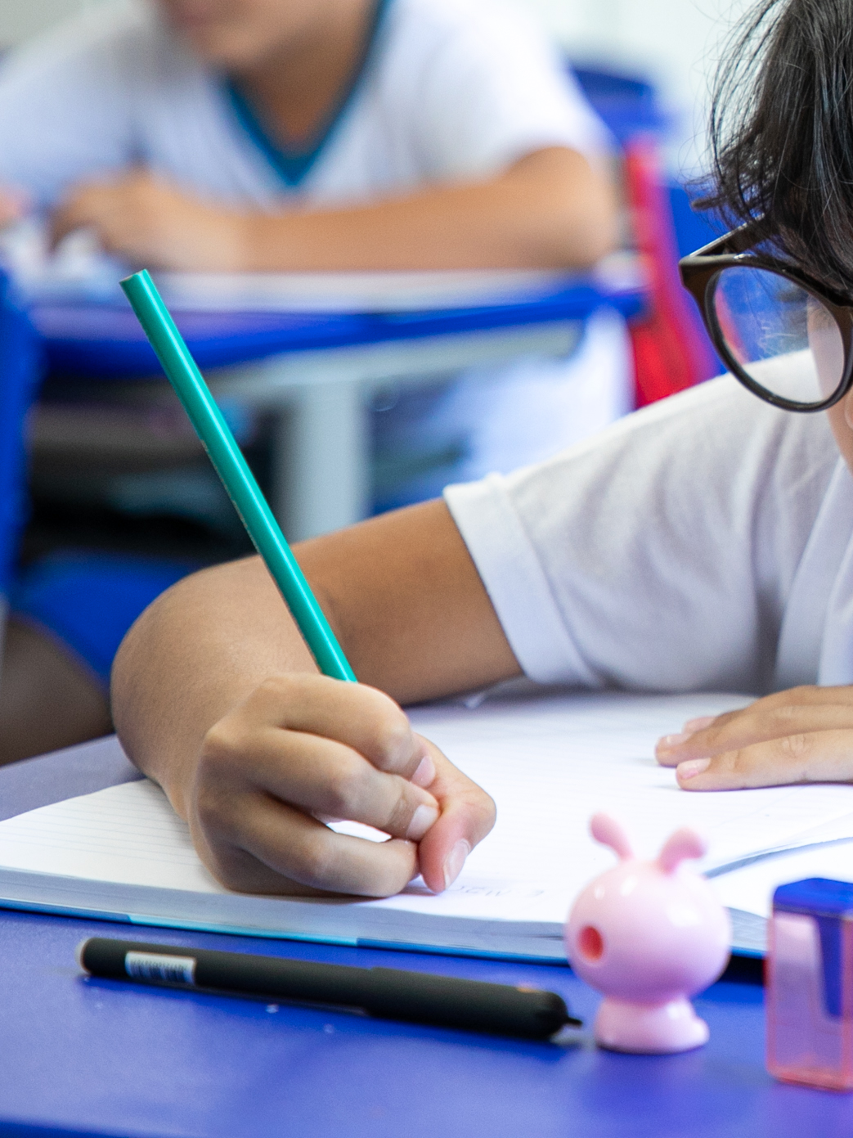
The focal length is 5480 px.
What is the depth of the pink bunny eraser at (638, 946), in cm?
130.8
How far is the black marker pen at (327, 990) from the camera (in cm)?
133.1
